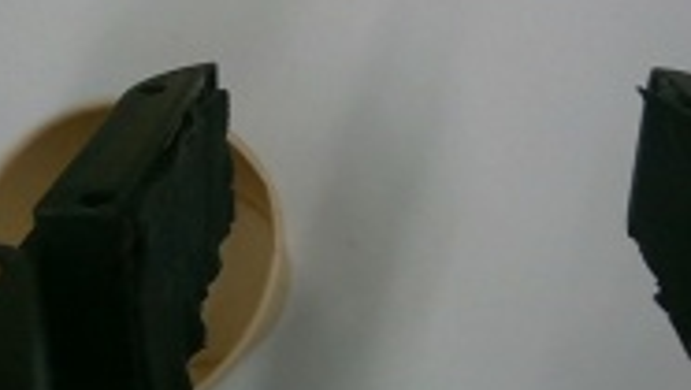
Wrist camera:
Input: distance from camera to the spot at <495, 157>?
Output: Approximately 25.8 cm.
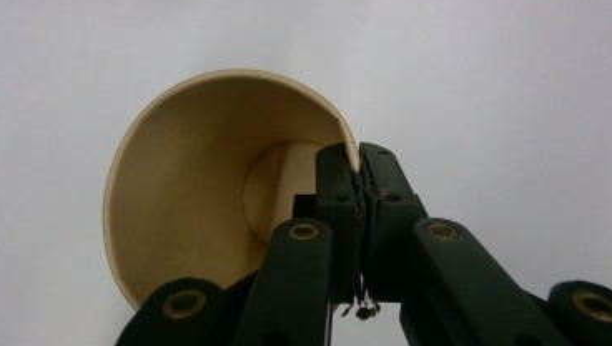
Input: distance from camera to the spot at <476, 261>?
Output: Approximately 6.1 cm.
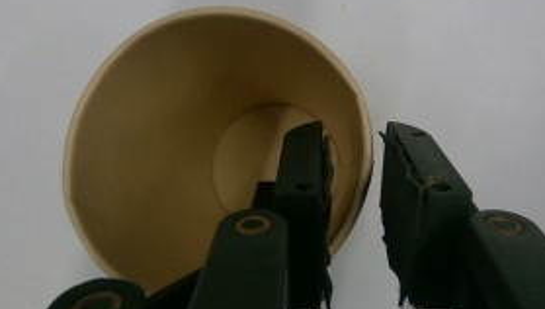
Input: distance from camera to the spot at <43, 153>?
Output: Approximately 19.9 cm.
